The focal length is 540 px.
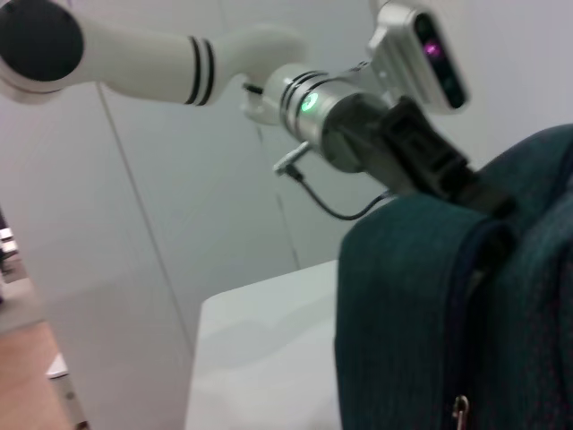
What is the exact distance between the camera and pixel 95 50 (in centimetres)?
41.7

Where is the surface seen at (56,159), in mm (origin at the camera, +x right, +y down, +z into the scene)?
(-641, -159, 1489)

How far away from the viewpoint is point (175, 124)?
1.473 meters

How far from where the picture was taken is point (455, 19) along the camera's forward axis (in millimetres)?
1011

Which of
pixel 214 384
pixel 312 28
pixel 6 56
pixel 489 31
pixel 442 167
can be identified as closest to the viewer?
pixel 442 167

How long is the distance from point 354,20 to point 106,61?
1088 mm

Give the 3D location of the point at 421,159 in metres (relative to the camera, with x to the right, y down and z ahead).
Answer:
(0.069, -0.031, 0.293)

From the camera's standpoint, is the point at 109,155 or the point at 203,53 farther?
the point at 109,155

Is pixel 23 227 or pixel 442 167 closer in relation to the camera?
pixel 442 167

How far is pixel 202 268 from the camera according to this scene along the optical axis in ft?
5.186

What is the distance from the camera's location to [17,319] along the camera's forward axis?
12.453ft

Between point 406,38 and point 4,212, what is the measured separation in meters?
1.444

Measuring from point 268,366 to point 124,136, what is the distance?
3.675 ft

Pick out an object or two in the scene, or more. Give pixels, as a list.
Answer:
- bag (403, 313)

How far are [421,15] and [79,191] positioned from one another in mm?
1320

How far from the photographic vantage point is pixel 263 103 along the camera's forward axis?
0.472m

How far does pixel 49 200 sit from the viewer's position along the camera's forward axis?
4.980 feet

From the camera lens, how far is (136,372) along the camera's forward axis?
1.655m
